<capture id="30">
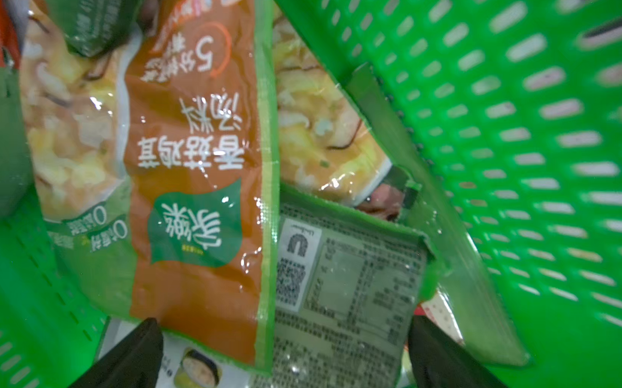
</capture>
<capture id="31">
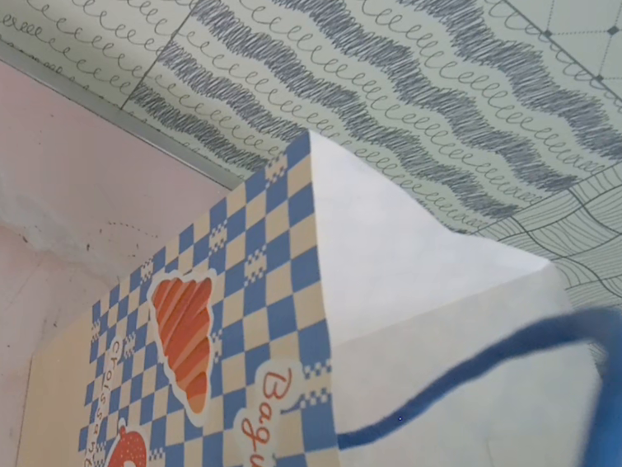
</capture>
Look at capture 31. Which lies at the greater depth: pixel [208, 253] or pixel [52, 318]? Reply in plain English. Given pixel [208, 253] and pixel [52, 318], the farther one from the lens is pixel [52, 318].
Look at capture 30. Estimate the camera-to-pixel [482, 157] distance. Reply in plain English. Measured from the camera, pixel [482, 157] is 8.5 centimetres away.
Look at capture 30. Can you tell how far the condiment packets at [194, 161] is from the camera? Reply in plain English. The camera sees the condiment packets at [194, 161] at a depth of 7.6 centimetres.
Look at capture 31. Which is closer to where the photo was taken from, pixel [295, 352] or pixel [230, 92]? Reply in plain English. Between pixel [295, 352] and pixel [230, 92], the one closer to the camera is pixel [295, 352].
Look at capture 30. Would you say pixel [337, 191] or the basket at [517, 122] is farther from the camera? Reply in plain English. Between pixel [337, 191] and the basket at [517, 122], the more distant from the lens is pixel [337, 191].
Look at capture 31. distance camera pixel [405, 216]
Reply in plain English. The range from the camera to pixel [405, 216] is 24.4 centimetres.
